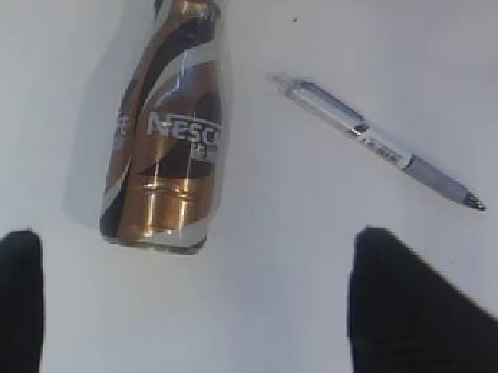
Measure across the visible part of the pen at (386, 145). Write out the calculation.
Physical size ≈ 14.8 cm
Edges: (276, 75), (484, 208)
Apparent size = √((484 - 276)² + (208 - 75)²) = 247 px
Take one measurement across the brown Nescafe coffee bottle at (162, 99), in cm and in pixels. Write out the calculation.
Physical size ≈ 5.2 cm
Edges: (125, 94), (222, 108)
Apparent size = √((222 - 125)² + (108 - 94)²) = 98 px
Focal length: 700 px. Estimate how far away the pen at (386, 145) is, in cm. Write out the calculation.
Distance = focal length × physical size / apparent size = 700 × 14.8 / 247 = 41.9 cm
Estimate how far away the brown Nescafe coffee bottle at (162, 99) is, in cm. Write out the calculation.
Distance = focal length × physical size / apparent size = 700 × 5.2 / 98 = 37.1 cm
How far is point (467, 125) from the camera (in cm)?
43.7
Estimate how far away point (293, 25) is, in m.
0.431
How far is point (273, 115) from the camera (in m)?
0.423
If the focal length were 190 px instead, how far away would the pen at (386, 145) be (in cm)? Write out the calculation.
Distance = focal length × physical size / apparent size = 190 × 14.8 / 247 = 11.4 cm
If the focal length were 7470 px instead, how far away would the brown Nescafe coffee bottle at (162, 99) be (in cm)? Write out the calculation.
Distance = focal length × physical size / apparent size = 7470 × 5.2 / 98 = 396.4 cm
